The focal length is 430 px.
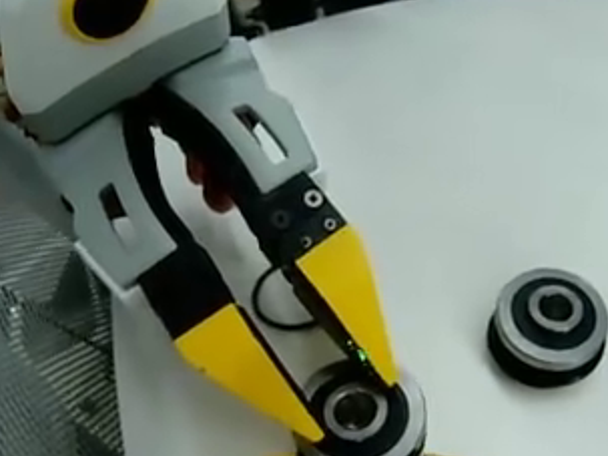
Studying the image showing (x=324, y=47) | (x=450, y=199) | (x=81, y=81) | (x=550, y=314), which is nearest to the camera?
(x=81, y=81)

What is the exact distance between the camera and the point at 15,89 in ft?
0.308

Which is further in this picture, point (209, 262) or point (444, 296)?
point (444, 296)

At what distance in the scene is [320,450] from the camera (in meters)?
0.112

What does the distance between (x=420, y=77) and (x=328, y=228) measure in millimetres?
260

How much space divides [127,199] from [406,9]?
0.540 metres

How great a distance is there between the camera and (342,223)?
0.124 m

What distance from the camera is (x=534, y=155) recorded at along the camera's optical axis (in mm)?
219

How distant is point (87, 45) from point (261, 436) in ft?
0.448

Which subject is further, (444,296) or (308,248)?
(444,296)

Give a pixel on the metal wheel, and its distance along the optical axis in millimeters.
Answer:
[360, 420], 116 millimeters

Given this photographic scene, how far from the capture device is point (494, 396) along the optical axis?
0.126 metres

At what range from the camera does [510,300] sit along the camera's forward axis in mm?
133

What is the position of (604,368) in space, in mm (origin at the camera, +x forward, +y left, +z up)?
(119, -108, -51)

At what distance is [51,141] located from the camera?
0.120m

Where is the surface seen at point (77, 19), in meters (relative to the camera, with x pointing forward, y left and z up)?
(0.091, 0.062, 0.055)

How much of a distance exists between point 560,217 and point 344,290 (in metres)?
0.129

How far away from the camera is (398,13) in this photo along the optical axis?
20.39 inches
